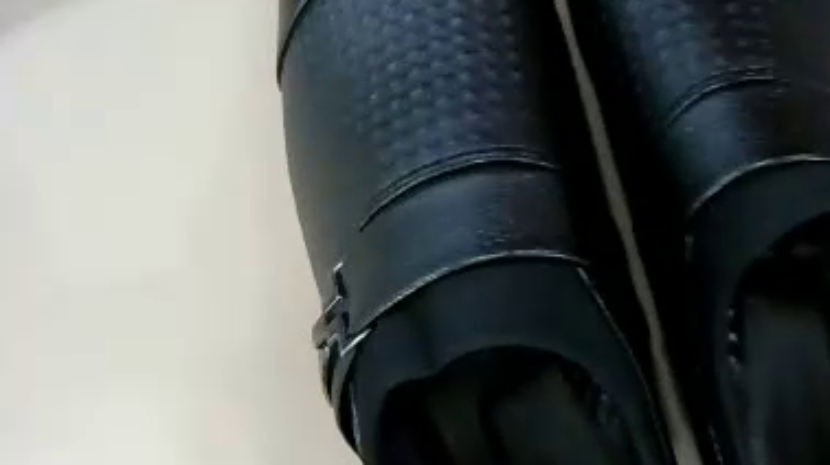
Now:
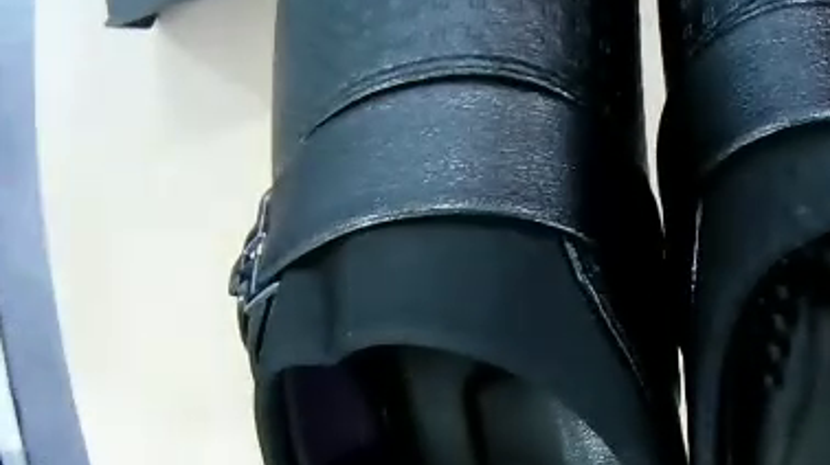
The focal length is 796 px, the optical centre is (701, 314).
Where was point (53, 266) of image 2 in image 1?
out of view
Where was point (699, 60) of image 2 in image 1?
moved
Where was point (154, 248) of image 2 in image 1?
out of view
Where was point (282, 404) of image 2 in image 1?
on the gripper
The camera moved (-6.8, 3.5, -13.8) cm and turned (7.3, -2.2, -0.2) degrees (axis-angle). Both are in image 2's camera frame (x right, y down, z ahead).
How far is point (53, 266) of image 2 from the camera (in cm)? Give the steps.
Same point in image 1: out of view, so can't triangulate
Depth by eye ≈ 33.5 cm
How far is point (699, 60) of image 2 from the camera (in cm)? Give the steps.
Same point in image 1: it moved, so can't triangulate
Depth by eye ≈ 12.9 cm
